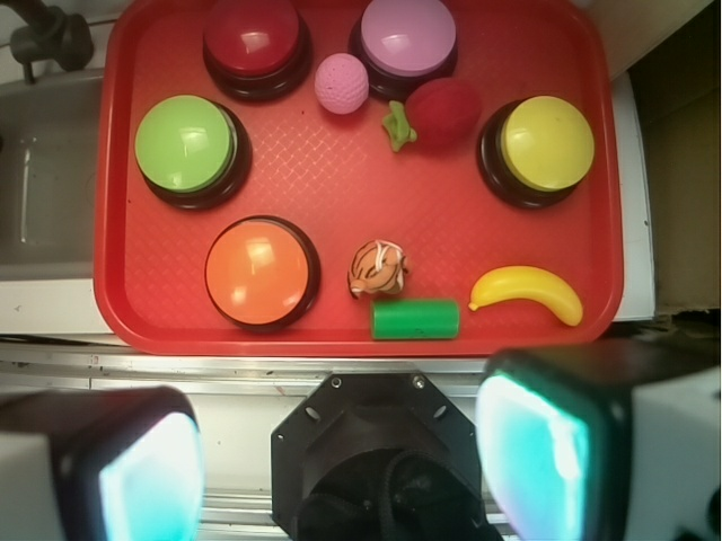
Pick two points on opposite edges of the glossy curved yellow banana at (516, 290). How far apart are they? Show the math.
True span ~ 8.1 cm
Edge pixels: (474, 284), (580, 301)
Span in pixels = sqrt((580 - 474)**2 + (301 - 284)**2) = 107 px
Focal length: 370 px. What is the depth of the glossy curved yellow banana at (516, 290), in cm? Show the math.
Distance from the camera = focal length * true span / span in pixels = 370 * 8.1 / 107 = 28.0 cm
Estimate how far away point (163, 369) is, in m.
0.282
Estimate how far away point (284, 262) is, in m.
0.258
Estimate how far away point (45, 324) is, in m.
0.284
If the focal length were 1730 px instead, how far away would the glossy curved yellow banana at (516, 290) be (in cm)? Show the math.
Distance from the camera = focal length * true span / span in pixels = 1730 * 8.1 / 107 = 131.0 cm
